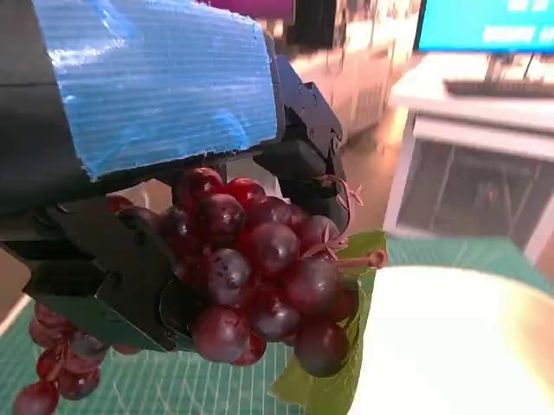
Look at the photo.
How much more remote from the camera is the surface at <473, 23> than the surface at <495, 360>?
69.8 centimetres
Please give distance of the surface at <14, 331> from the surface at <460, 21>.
126.3 centimetres
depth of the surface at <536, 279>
40.2 centimetres
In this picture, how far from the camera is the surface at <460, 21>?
101.2 centimetres
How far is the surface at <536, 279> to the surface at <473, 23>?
92.2 centimetres
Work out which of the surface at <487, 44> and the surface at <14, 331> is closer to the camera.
The surface at <14, 331>
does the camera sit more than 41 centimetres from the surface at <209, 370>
No
